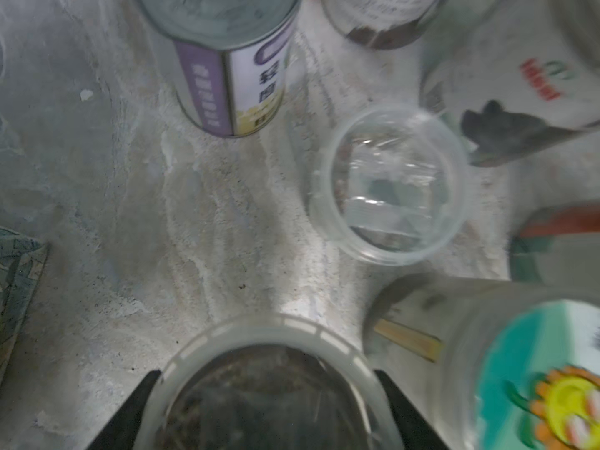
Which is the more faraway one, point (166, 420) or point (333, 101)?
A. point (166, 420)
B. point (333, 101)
B. point (333, 101)
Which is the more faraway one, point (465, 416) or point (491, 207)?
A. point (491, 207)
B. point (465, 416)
A. point (491, 207)
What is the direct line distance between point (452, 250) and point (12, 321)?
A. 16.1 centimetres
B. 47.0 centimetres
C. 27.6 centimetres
C. 27.6 centimetres
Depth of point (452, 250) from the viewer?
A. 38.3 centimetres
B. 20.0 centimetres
B. 20.0 centimetres
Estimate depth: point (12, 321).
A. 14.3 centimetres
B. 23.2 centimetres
A. 14.3 centimetres
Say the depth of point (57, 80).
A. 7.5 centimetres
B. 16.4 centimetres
B. 16.4 centimetres
